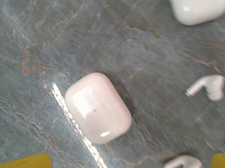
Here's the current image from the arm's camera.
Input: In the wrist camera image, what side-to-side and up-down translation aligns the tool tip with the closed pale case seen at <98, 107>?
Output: Left: 27 millimetres / up: 5 millimetres.
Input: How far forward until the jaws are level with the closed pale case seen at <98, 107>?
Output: 55 millimetres.
